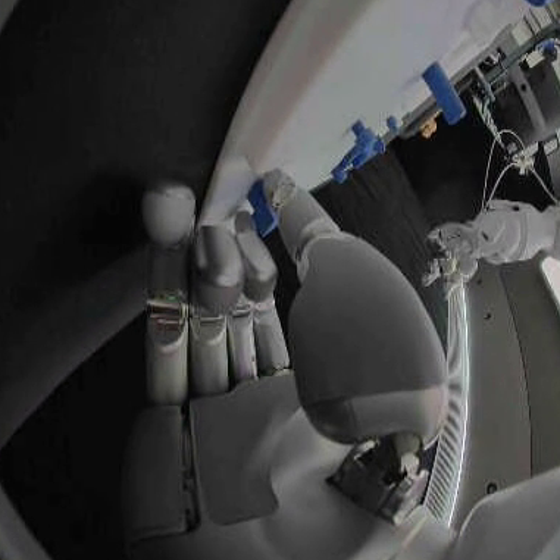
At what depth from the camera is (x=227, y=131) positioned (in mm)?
69

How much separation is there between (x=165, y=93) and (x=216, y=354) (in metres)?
0.088

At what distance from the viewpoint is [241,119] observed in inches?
2.34

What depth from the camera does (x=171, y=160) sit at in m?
0.061

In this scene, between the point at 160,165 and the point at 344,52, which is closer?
the point at 344,52

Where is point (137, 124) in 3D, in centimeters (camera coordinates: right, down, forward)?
(-4.0, -3.3, 4.0)

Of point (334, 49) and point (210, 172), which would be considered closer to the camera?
point (334, 49)

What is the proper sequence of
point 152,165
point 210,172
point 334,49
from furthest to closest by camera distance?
point 210,172 > point 152,165 > point 334,49

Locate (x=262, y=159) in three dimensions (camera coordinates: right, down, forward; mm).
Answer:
(-7, -35, 66)

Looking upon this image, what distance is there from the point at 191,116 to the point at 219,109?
0.035ft

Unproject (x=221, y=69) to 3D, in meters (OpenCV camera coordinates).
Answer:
(-0.018, -0.049, 0.043)

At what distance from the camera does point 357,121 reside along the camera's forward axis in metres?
0.098

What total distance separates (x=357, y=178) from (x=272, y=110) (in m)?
1.492

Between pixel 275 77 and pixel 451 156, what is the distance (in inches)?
127.53

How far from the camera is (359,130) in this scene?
97mm

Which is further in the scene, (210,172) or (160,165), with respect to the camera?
(210,172)

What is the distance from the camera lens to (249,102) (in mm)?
54

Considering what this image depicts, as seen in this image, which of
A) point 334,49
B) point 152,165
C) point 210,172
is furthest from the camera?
point 210,172

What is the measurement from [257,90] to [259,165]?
2.3cm

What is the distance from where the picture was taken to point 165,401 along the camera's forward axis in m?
0.076

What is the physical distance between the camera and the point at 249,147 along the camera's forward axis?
0.215ft

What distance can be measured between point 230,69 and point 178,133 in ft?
0.077

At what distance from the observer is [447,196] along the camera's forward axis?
2.092 meters
